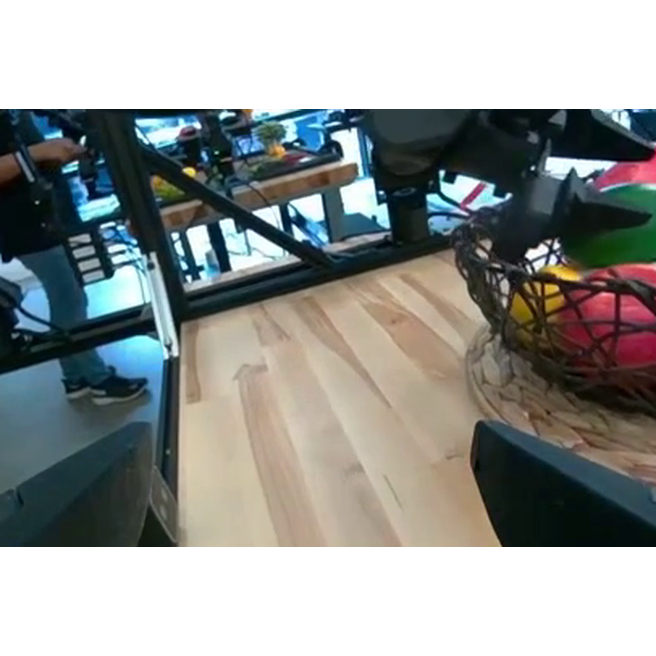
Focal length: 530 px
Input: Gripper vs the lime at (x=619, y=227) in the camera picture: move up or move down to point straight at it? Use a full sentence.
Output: As shown by the wrist cam, the gripper reaches the lime at (x=619, y=227) in aim by moving up.
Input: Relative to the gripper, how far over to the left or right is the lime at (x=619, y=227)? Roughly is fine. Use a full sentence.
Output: Relative to the jaws, the side-to-side position of the lime at (x=619, y=227) is 238mm right.
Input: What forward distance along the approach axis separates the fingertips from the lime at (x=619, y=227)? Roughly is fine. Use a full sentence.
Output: Ignoring sideways offset, the lime at (x=619, y=227) is ahead of the fingertips along the gripper's pointing direction by 297mm.
